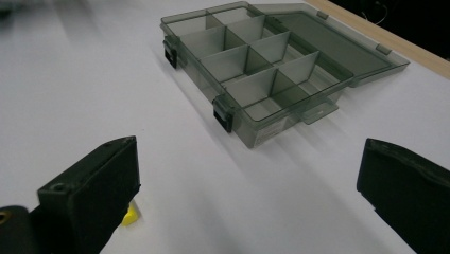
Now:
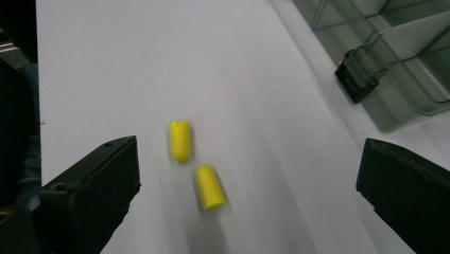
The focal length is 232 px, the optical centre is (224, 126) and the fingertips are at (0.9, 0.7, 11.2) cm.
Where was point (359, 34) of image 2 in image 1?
[217, 90]
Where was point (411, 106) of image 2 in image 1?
[250, 126]
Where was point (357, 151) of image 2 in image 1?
[236, 168]
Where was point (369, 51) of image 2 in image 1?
[222, 98]
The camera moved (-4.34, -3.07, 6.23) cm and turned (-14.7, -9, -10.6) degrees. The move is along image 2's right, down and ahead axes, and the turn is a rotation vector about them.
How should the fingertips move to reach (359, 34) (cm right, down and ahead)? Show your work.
In image 1: (217, 90)
Lens distortion: small
Without the rotation = (217, 90) rotated by (14.7, 9, 10.6) degrees = (268, 27)
Parallax in x = 268 - 359 = -91 px
Pixels from centre = 268 - 224 = 44 px
Depth = (focal length * move right - pixels from centre * move ahead) / parallax = (232 * (-4.34) - 44 * 6.23) / (-91) = (-1006.88 - 274.12) / (-91) = -1281 / (-91) = 14.1 cm
Right of the camera = (x - centre x) * depth / focal length = (359 - 224) * 14.1 / 232 = 8.2 cm
Down from the camera = (y - centre y) * depth / focal length = (34 - 126) * 14.1 / 232 = -5.6 cm
Offset = (right, down, depth) - fingertips = (8.2, -5.6, 14.1) - (0.9, 0.7, 11.2) = (7.3, -6.3, 2.9) cm
Between the fingers? no
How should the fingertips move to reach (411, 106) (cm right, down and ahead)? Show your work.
In image 1: (250, 126)
Lens distortion: small
Without the rotation = (250, 126) rotated by (14.7, 9, 10.6) degrees = (295, 73)
Parallax in x = 295 - 411 = -116 px
Pixels from centre = 295 - 224 = 71 px
Depth = (focal length * move right - pixels from centre * move ahead) / parallax = (232 * (-4.34) - 71 * 6.23) / (-116) = (-1006.88 - 442.33) / (-116) = -1449.21 / (-116) = 12.5 cm
Right of the camera = (x - centre x) * depth / focal length = (411 - 224) * 12.5 / 232 = 10.1 cm
Down from the camera = (y - centre y) * depth / focal length = (106 - 126) * 12.5 / 232 = -1.1 cm
Offset = (right, down, depth) - fingertips = (10.1, -1.1, 12.5) - (0.9, 0.7, 11.2) = (9.2, -1.8, 1.3) cm
Between the fingers? no
